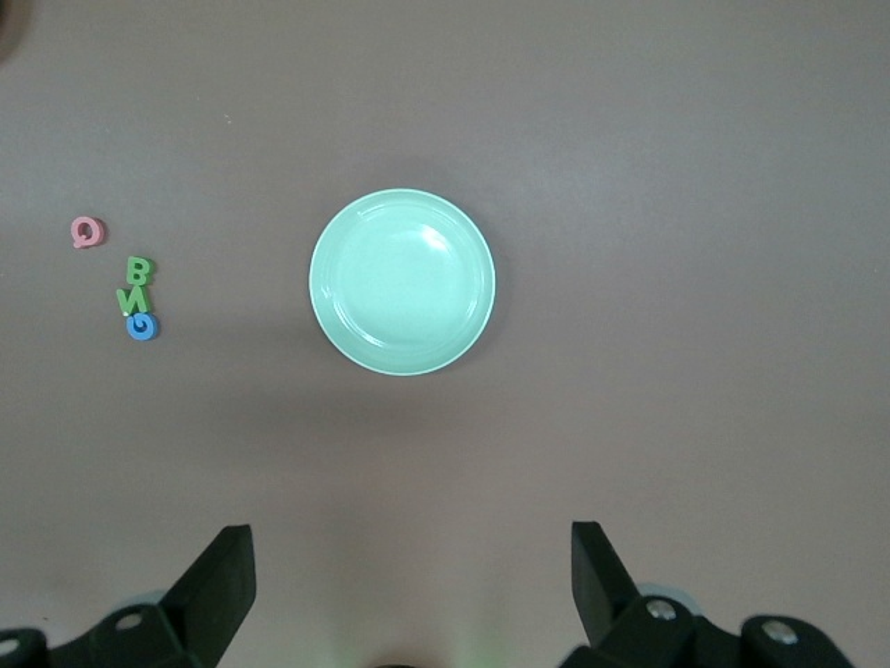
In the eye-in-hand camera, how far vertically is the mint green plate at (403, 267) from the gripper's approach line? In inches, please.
3.3 inches up
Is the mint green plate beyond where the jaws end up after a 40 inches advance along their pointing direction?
no
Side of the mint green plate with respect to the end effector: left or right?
left
